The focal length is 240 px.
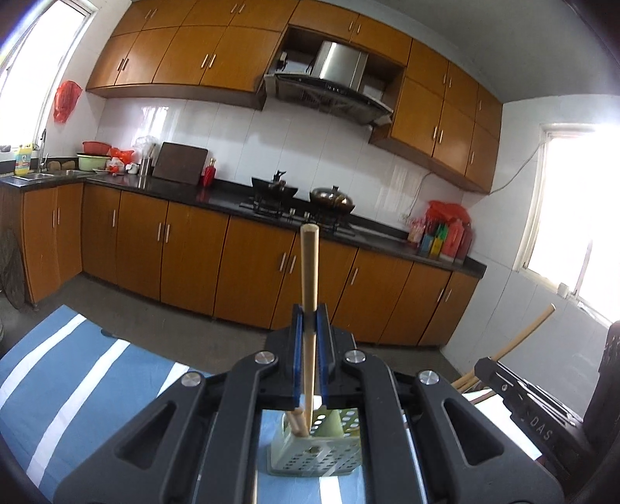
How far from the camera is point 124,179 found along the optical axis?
4.062 ft

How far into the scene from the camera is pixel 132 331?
1.057 m

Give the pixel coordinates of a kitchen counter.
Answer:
(217,198)

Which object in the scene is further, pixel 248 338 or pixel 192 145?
pixel 192 145

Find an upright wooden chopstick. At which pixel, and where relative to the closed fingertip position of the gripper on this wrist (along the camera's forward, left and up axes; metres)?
(309,271), offset (-0.028, 0.000, 0.027)

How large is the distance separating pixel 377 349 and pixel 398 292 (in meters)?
0.496

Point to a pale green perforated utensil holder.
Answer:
(316, 461)

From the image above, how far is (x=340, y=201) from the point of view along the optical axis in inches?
58.57

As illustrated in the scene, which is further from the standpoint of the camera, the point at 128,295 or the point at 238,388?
the point at 128,295

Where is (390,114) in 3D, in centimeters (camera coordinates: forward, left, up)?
(130.2, -52.9, 90.7)

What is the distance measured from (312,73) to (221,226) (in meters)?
1.179

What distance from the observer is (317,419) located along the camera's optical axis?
249mm

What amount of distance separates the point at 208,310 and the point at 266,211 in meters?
0.726

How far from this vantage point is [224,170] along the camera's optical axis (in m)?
1.682

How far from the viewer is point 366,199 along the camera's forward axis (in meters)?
1.893

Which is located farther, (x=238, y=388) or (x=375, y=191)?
(x=375, y=191)

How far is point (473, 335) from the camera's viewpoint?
1.522 metres

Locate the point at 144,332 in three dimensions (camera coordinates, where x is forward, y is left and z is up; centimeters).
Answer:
(110.0, 96.9, -46.6)

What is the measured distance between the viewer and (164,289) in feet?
4.313

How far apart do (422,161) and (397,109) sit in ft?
1.708
